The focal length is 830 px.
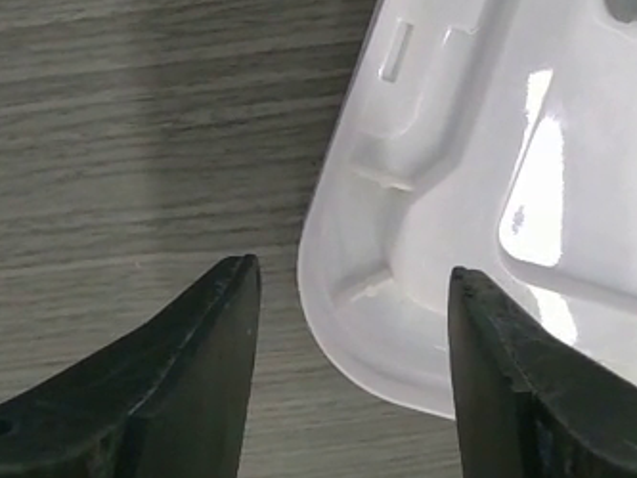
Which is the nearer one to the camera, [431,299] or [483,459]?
[483,459]

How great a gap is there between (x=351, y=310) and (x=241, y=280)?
0.198 ft

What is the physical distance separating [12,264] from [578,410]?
148 millimetres

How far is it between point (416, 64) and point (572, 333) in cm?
7.3

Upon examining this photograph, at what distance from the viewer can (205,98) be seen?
0.183 meters

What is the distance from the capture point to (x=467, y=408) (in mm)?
112

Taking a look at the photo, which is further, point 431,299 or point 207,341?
point 431,299

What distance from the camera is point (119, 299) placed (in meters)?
0.196

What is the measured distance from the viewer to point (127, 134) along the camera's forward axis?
0.185 meters

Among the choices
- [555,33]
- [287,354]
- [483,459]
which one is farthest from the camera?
[287,354]

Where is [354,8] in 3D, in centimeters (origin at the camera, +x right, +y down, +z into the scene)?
(0.8, -5.0, 17.7)

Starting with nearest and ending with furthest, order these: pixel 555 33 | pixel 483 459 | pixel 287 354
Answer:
pixel 483 459, pixel 555 33, pixel 287 354

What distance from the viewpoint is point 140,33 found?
178 millimetres

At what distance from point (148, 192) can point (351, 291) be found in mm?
51

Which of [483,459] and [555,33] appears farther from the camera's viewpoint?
[555,33]

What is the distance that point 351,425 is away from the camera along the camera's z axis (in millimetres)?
208

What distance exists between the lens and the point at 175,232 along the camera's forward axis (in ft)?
0.629

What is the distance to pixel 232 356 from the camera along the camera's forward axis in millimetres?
120

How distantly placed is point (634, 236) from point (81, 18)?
133 millimetres

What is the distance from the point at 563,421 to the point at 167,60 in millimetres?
130

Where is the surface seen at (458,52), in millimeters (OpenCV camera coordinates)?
(30, -40, 175)

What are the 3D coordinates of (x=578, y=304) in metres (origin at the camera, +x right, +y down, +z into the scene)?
(0.061, 0.015, 0.192)

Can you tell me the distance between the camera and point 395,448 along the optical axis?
210 mm
